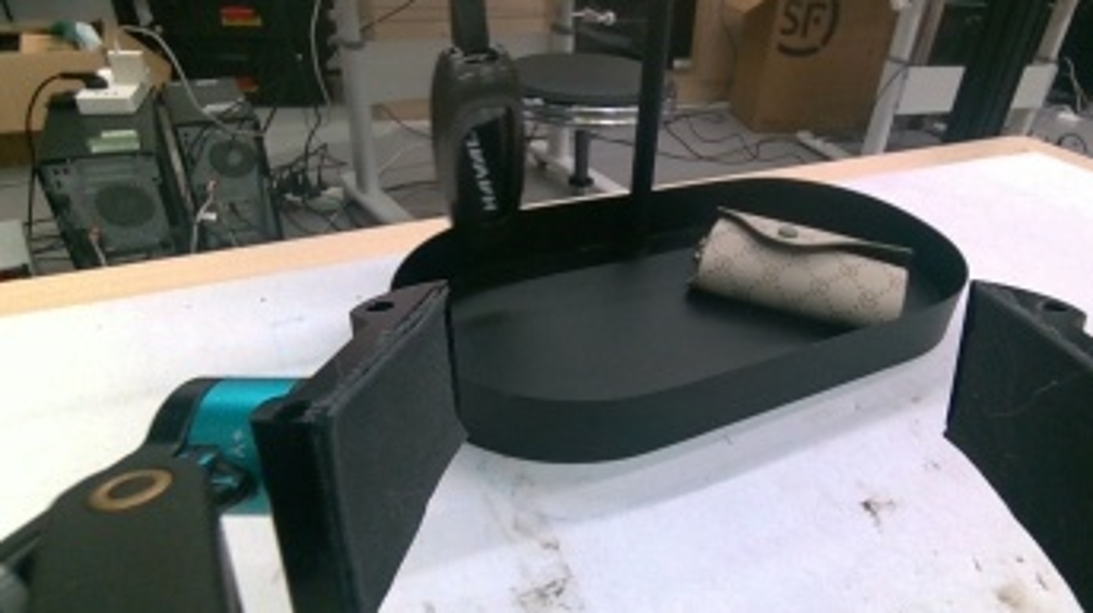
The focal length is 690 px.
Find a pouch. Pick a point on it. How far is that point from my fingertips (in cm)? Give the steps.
Where the fingertips would meet: at (708, 356), depth ≈ 11.2 cm
Pouch: at (799, 262), depth ≈ 34.4 cm
Forward = object depth − fingertip depth = 34.4 − 11.2 = 23.2 cm
Right of the fingertips ≈ 6.7 cm
Down from the fingertips ≈ -3.3 cm
Distance = √(forward² + right² + down²) = √(23.2² + 6.7² + (-3.3)²) = 24.4 cm
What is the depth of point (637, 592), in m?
0.210
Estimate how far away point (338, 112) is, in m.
2.397
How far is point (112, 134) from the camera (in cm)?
119.5
